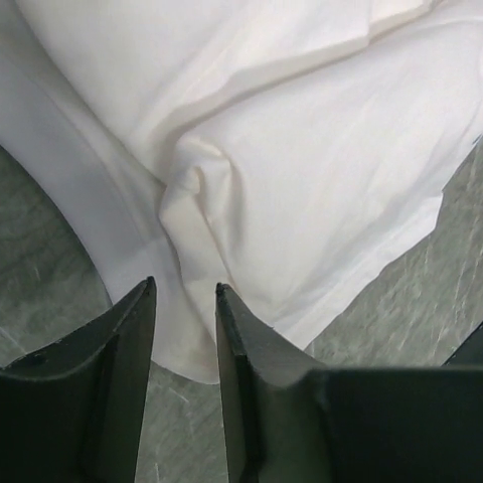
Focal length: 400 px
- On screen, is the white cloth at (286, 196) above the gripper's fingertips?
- yes
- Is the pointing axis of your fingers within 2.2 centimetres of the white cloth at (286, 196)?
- no
